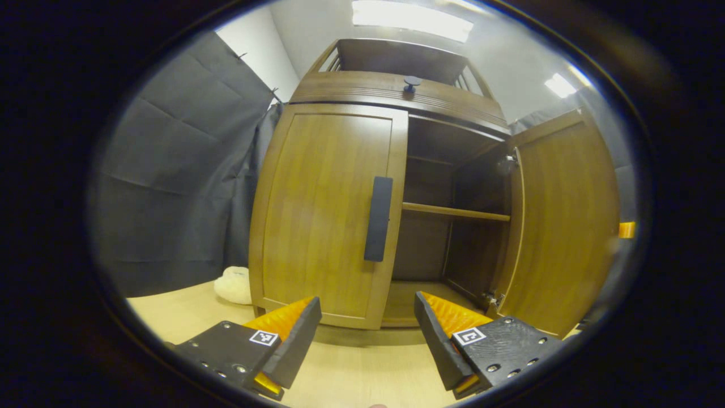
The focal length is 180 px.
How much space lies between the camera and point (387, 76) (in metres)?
0.361

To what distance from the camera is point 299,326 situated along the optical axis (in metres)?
0.093

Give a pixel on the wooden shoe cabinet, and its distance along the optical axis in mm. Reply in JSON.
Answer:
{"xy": [396, 93], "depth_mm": 344}

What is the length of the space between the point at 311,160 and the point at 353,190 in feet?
0.347

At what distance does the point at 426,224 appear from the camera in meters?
0.658

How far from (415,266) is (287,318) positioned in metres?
0.652

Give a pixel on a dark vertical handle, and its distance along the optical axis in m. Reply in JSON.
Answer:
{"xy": [378, 218], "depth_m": 0.293}

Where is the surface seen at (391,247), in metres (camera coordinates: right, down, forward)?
(0.052, 0.082, 0.309)

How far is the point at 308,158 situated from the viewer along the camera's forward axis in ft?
1.071

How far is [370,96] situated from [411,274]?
0.707m

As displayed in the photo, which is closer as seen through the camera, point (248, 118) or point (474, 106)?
point (474, 106)

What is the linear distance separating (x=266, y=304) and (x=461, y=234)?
633 mm

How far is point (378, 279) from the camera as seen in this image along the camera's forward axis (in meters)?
0.307

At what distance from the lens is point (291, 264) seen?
1.015 feet

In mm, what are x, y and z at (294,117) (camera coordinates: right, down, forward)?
(-152, -228, 340)

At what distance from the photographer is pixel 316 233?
12.35 inches

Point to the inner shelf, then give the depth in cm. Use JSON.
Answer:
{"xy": [453, 212], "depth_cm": 31.7}

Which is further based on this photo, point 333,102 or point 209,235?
point 209,235

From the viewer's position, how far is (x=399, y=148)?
12.97 inches
